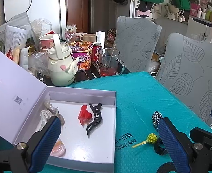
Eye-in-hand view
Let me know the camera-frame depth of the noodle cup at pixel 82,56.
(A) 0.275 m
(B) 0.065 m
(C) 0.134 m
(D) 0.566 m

D

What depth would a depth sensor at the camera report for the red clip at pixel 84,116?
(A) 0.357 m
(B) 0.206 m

A

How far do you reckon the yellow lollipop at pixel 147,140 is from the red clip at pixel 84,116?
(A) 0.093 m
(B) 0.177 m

B

